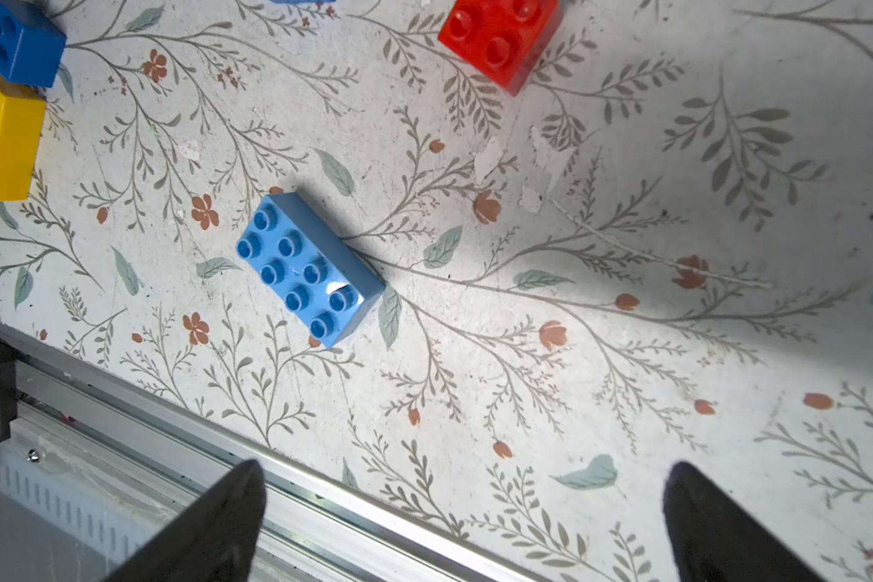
**Question:** What three-part shift, in the hand's frame, reaches the yellow brick at pixel (0, 117), in inches? No need to be exact.
**Answer:** left 10, up 2, forward 7

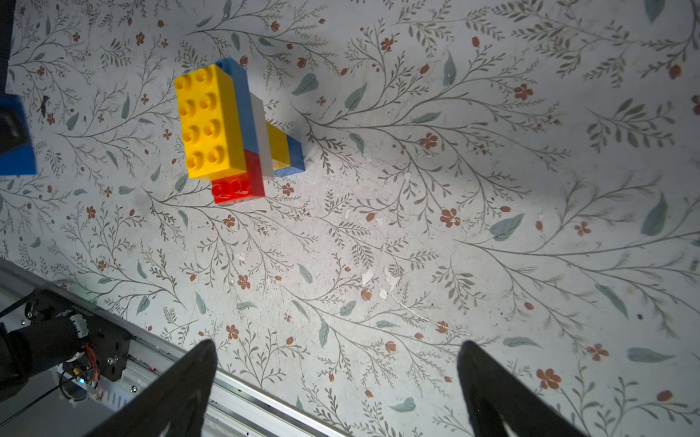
**Question:** What three-part shift, in the hand's frame, reaches the blue block at pixel (227, 64), in inches? No need to be exact.
**Answer:** left 3, up 4, forward 5

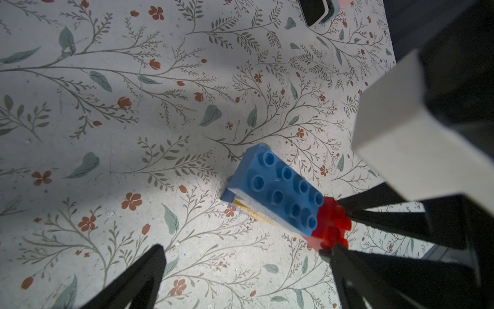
**Question:** What three-part shift, in the hand's frame, reaches the blue brick at pixel (266, 183), in inches? No need to be exact.
**Answer:** right 0, up 1, forward 1

